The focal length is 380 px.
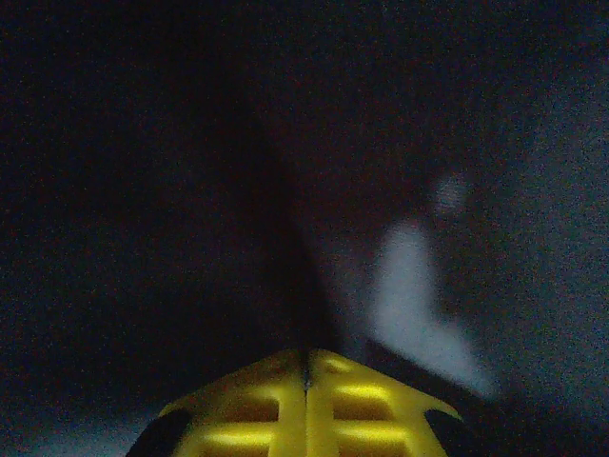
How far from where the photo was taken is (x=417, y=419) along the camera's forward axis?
0.06 m

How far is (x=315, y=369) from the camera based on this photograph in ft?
0.26

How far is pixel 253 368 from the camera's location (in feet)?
0.26

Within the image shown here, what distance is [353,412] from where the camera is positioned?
7.3cm

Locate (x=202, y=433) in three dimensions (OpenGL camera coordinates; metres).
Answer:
(-0.015, -0.032, -0.058)

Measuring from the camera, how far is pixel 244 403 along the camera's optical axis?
0.234 ft

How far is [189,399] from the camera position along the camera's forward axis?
6.8cm

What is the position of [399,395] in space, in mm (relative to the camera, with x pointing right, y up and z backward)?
(18, -30, -68)

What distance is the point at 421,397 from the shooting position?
67 millimetres

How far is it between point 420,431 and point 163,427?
0.133 feet

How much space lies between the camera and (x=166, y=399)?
11.2cm

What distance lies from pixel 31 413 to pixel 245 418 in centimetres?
7.5

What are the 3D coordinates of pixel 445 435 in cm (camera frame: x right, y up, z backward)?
(2.2, -3.1, -5.6)

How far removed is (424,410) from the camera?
63mm
